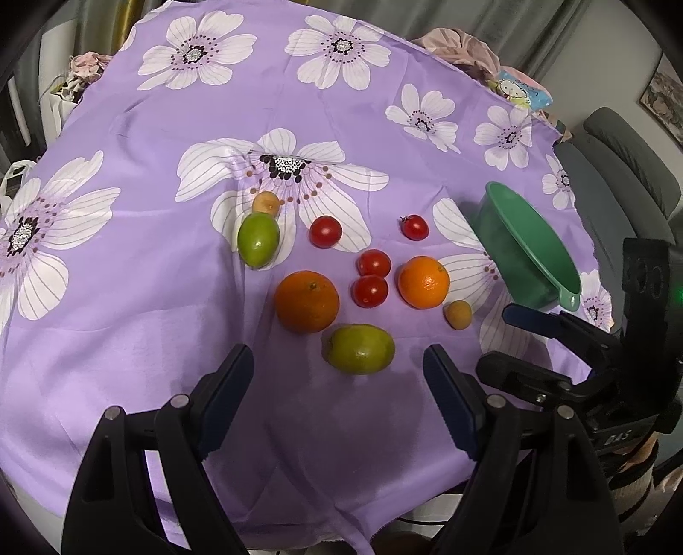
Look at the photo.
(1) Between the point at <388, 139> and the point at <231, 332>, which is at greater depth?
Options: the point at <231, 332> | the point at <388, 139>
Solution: the point at <388, 139>
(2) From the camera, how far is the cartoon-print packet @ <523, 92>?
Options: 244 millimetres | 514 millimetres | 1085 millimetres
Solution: 514 millimetres
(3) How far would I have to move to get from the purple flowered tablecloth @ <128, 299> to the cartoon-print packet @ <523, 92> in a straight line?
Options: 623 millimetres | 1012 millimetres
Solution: 1012 millimetres
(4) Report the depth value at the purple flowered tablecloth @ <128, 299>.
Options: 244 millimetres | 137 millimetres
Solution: 137 millimetres
